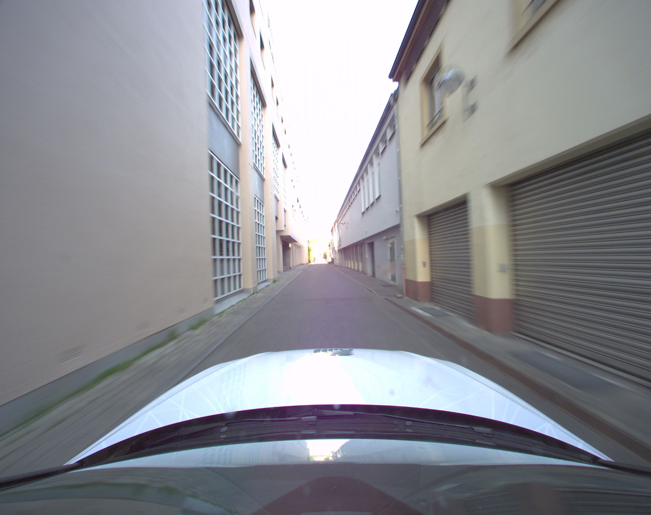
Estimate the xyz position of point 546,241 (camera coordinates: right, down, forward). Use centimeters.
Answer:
(357, -23, 401)

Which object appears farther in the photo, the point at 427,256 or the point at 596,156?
the point at 427,256

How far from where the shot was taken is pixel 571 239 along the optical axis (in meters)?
3.59

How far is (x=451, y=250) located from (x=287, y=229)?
18.8m

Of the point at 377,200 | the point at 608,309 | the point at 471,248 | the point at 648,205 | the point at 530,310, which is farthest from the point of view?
the point at 377,200

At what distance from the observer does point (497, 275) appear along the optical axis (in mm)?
4781

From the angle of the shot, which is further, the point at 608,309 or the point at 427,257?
the point at 427,257

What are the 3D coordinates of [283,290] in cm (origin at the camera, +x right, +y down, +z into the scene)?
(-219, 159, 1146)

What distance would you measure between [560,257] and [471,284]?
172 cm

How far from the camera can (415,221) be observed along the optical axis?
8197 mm

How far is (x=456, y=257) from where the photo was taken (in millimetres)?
6582

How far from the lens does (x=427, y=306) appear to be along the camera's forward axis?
7.24m

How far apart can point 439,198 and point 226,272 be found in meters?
6.80

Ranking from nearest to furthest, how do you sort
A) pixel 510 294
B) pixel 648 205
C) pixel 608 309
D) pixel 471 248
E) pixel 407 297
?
pixel 648 205
pixel 608 309
pixel 510 294
pixel 471 248
pixel 407 297

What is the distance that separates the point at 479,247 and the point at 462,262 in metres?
1.43

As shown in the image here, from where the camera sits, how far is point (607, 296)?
10.4ft

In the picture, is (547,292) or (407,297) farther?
(407,297)

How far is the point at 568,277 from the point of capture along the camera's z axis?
3634mm

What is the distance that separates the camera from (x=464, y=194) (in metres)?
5.44

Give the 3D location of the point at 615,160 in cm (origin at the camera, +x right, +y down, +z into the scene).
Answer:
(356, -118, 303)

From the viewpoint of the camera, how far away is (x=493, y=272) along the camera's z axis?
4.78m

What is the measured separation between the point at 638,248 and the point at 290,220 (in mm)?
23469

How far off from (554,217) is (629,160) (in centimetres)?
108
